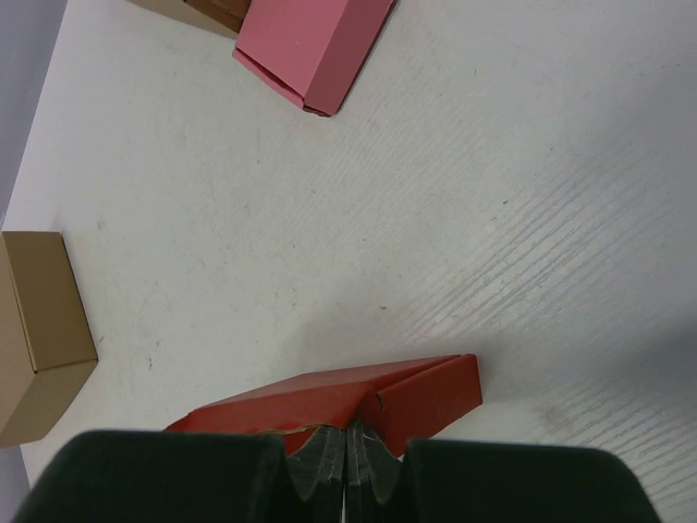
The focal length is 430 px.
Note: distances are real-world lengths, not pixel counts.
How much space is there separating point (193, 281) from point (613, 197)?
29.2 centimetres

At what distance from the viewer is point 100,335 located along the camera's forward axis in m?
0.465

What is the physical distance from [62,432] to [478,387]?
1.971ft

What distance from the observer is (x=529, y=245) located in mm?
183

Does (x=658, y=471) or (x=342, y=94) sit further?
(x=342, y=94)

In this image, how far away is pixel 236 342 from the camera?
0.313 m

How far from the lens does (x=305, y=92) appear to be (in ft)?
0.749

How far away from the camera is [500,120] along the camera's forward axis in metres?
0.188

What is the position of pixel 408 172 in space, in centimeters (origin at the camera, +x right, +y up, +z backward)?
(3.2, 4.4, -21.8)

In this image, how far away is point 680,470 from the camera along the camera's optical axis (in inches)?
6.06

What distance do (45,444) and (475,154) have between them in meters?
0.731

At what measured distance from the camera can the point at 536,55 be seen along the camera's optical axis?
0.177 metres

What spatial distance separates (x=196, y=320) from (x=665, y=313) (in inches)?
11.99

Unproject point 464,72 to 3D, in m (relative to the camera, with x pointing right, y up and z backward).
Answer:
(0.055, 0.087, -0.197)

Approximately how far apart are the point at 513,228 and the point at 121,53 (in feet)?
1.332

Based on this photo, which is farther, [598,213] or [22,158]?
[22,158]

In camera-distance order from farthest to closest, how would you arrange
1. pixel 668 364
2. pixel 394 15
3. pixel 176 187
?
pixel 176 187 > pixel 394 15 > pixel 668 364

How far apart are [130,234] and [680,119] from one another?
0.414m

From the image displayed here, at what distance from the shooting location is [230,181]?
0.307m

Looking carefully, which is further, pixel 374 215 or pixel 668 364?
pixel 374 215

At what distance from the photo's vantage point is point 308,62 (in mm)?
226

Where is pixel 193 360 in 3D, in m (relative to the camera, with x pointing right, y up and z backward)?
(-0.125, -0.082, -0.350)

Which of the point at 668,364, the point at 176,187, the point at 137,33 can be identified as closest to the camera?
the point at 668,364
